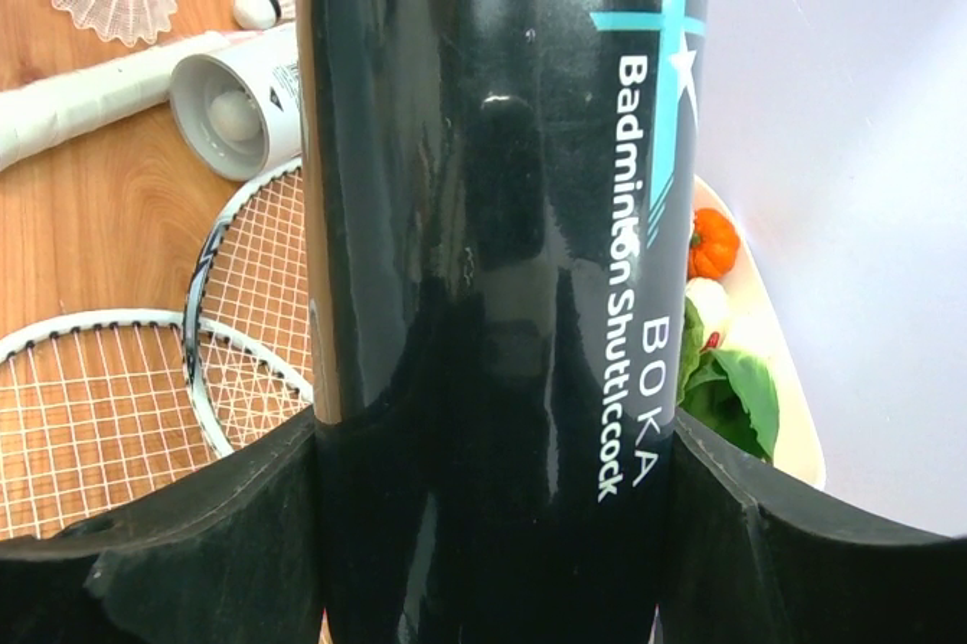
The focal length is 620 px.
- To touch the black tube, would the camera have to travel farther than the white racquet handle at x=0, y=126 is from it? Answer in JSON.
- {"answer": "no"}
- If the robot's leftward approach in the camera view was meant to end in line with the shuttlecock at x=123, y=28, which error did it make, stopped short or overshot? Answer in JSON.
- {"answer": "stopped short"}
- Suppose a cable pulls the white racquet handle and the black tube toward the lens at the same speed. Does the white racquet handle arrive first? Answer in JSON.
- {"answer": "no"}
- From the camera's view, is it untrue that the black tube is not to the right of the white racquet handle? Answer in JSON.
- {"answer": "yes"}
- Would a robot be mistaken if it reported that the white racquet handle appears right of the black tube in the camera image? Answer in JSON.
- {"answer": "yes"}
- Would pulling the shuttlecock to the left bring it closer to the centre of the photo? Answer in JSON.
- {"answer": "no"}
